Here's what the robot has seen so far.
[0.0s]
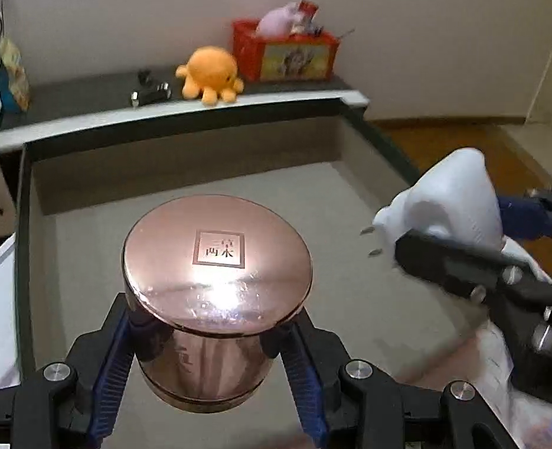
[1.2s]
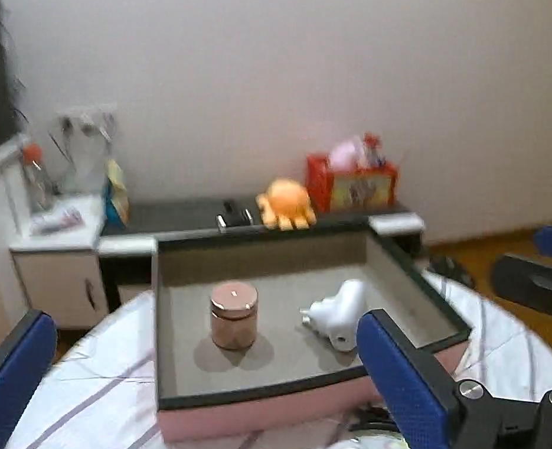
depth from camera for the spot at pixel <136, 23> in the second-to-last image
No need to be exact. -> 1003 mm
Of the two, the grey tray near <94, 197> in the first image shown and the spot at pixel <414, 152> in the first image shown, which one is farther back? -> the spot at pixel <414, 152> in the first image shown
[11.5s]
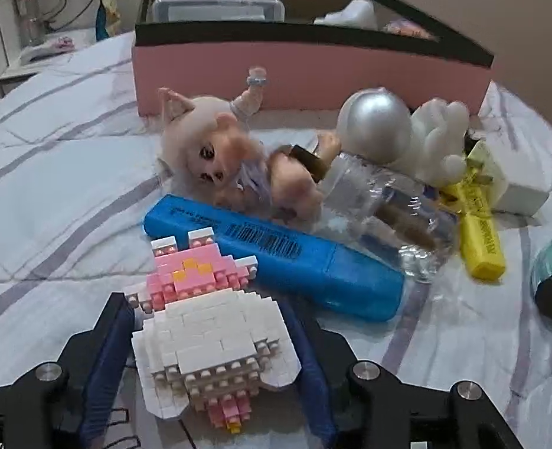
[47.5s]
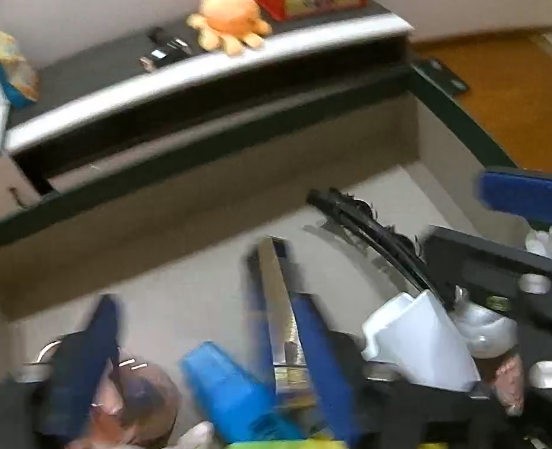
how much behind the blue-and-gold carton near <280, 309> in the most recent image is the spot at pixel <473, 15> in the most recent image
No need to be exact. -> 1353 mm
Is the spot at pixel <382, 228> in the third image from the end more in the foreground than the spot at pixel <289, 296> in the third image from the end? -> no
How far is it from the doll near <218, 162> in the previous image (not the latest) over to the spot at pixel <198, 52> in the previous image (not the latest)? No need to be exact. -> 96 mm
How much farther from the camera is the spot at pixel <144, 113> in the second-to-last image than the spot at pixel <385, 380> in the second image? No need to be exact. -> 113 mm
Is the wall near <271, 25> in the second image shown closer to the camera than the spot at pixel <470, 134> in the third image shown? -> no
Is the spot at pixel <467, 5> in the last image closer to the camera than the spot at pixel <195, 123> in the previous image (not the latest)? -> no
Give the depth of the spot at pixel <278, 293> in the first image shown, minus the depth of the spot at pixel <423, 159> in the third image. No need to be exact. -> -73 mm
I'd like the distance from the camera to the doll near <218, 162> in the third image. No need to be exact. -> 136 mm
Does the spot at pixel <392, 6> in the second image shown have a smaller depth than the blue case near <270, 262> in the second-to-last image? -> no
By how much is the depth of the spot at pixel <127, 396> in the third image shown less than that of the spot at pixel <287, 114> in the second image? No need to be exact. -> 1303 mm
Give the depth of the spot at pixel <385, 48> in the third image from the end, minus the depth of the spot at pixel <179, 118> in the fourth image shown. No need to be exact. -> 515 mm
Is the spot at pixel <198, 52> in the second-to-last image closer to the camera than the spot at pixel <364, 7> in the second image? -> yes
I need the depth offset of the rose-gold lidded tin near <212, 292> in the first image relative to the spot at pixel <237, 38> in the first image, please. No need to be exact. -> -1066 mm
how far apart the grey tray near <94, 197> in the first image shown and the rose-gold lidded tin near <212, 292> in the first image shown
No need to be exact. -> 217 mm
